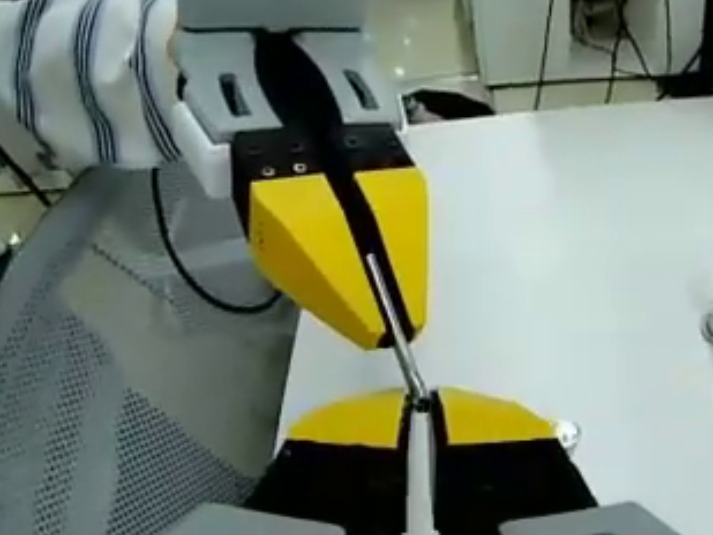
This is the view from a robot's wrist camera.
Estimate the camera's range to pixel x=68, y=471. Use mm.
217 mm

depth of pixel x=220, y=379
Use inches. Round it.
13 in

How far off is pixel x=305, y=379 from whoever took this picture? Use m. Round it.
0.32 m

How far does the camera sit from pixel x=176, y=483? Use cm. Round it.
27 cm

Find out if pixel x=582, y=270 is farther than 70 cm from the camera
No

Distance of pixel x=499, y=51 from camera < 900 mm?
No

